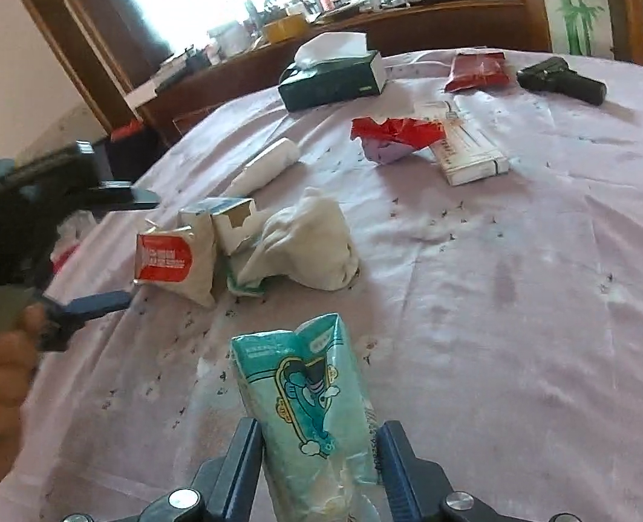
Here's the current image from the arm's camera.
Input: Tell me how far into the scene the crumpled tissue at <313, 244> sits, measured from the camera. Answer in m. Roughly is fine. Digits only.
Output: 0.22
Input: What's the depth to the teal pack at <310, 405> in m? Roughly is fine. Digits only.
Output: 0.11
Input: I'm trying to figure out how much farther back the surface at <394, 30> is than the surface at <283, 323>. Any idea in m? Roughly is fine. Digits only.
Output: 0.46
Input: Please compare the surface at <526, 428> and the cloth at <567, 308> and say which is nearer to the camera.
Output: surface at <526, 428>
Input: Please compute the straight-line distance between the teal pack at <310, 405> and the cloth at <567, 308>. Answer in m. Roughly is fine. Digits only.
Output: 0.14
